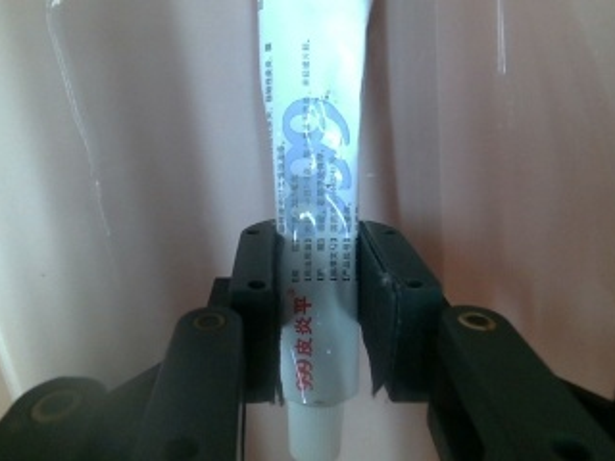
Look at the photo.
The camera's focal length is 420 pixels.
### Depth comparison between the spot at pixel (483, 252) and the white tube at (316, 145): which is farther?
spot at pixel (483, 252)

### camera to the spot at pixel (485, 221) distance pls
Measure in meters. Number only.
0.127

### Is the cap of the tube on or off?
On.

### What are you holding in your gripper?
A white tube with printed text.

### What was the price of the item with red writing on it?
Can't tell from the photo.

